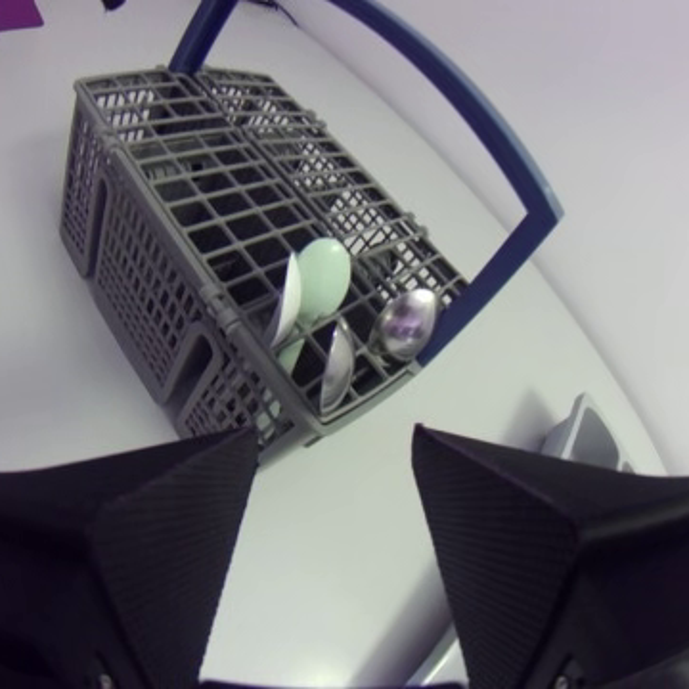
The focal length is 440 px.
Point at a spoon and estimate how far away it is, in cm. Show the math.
Location: (406, 318)
Edges: (391, 357), (418, 289)
Span in the image = √((418 - 391)² + (357 - 289)²) = 73 px
Real span ≈ 2.9 cm
Distance = focal length × real span / span in the image = 440 × 2.9 / 73 = 17.5 cm
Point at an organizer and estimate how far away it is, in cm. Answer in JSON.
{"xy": [215, 180], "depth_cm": 19.1}
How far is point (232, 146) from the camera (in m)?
0.204
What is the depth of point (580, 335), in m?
0.635
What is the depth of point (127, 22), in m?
0.460
